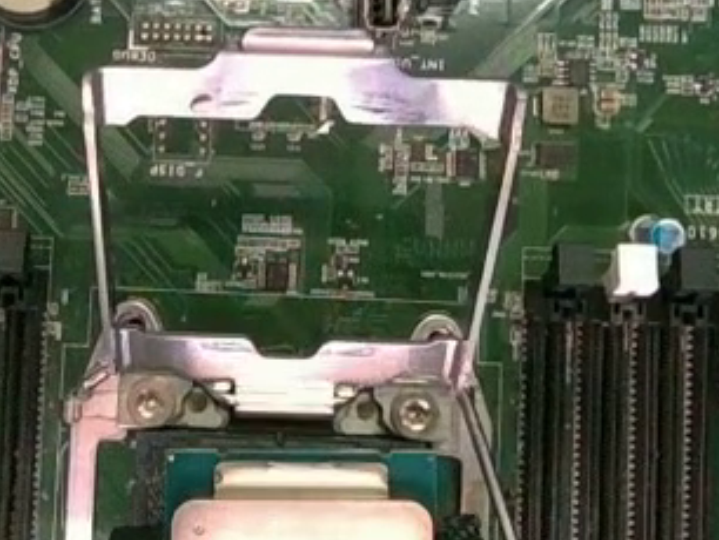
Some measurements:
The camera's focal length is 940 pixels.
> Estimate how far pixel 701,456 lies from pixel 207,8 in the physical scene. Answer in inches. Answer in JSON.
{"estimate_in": 4.7}
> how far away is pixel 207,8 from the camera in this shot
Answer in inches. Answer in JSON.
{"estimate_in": 6.7}
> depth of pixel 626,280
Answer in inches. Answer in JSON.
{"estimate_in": 6.3}
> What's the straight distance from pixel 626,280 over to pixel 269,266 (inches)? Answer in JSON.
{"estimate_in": 2.4}
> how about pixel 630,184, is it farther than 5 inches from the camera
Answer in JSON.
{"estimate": true}
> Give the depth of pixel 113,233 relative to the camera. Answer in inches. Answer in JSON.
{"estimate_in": 6.6}
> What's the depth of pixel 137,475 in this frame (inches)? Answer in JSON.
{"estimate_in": 6.3}
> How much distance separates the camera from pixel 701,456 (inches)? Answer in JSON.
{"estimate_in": 6.9}
